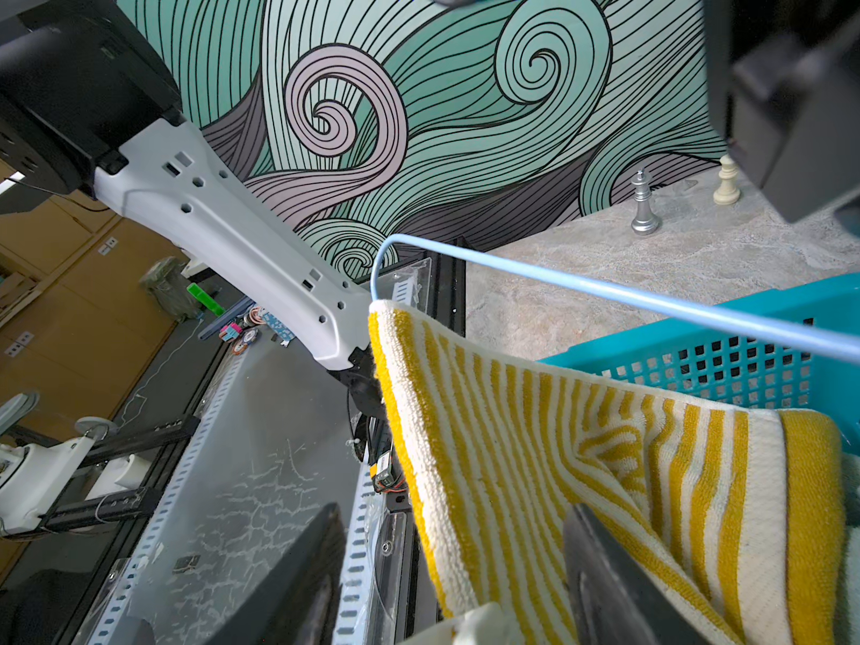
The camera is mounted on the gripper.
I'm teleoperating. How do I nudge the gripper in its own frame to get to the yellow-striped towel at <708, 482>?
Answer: Right: 15.5 cm, then down: 9.1 cm, then forward: 9.2 cm
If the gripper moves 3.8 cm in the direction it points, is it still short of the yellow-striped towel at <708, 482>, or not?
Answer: Yes
